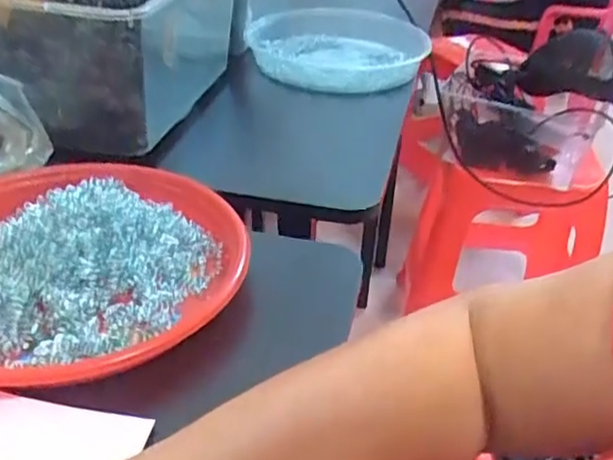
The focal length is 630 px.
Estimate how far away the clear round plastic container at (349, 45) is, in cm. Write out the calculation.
Endpoints: (249, 48), (431, 48)
Physical size ≈ 24.5 cm
Size in pixels = 431 - 249 = 182 px
Distance = focal length × physical size / size in pixels = 630 × 24.5 / 182 = 84.8 cm
